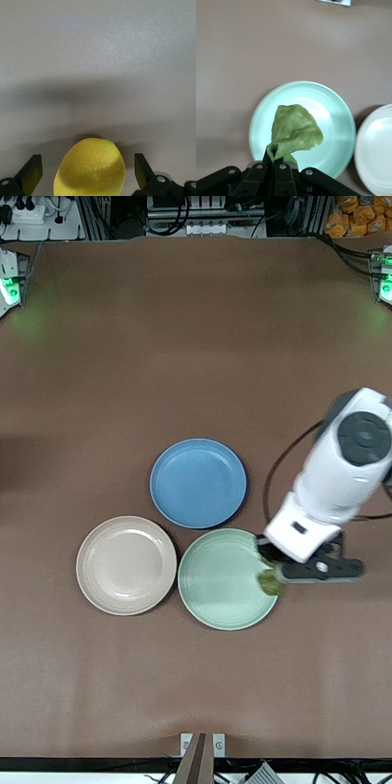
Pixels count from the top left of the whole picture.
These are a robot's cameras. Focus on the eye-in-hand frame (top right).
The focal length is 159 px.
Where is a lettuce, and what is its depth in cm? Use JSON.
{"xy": [296, 132], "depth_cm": 14.3}
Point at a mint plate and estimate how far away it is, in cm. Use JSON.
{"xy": [337, 123], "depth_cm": 32.0}
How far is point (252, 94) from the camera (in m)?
0.306
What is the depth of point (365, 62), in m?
0.349
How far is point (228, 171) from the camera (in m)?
0.111
